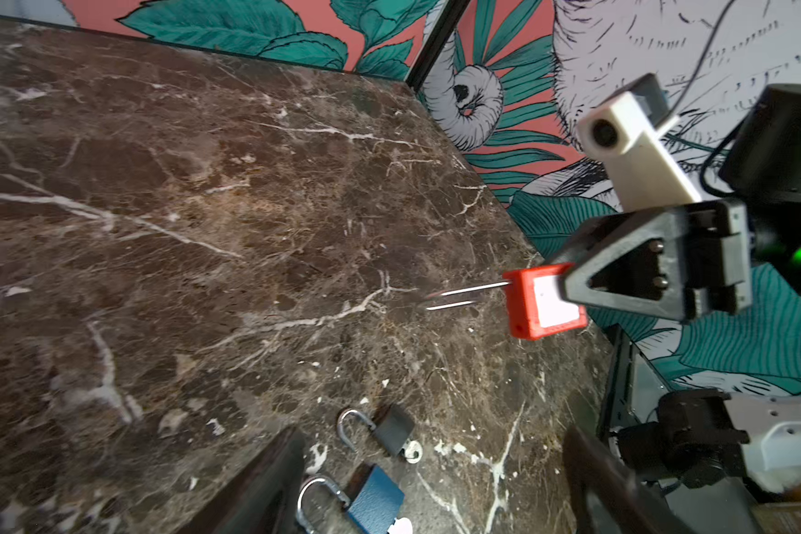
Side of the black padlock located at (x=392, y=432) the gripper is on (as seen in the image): right
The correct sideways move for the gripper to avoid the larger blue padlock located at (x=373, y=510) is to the right.
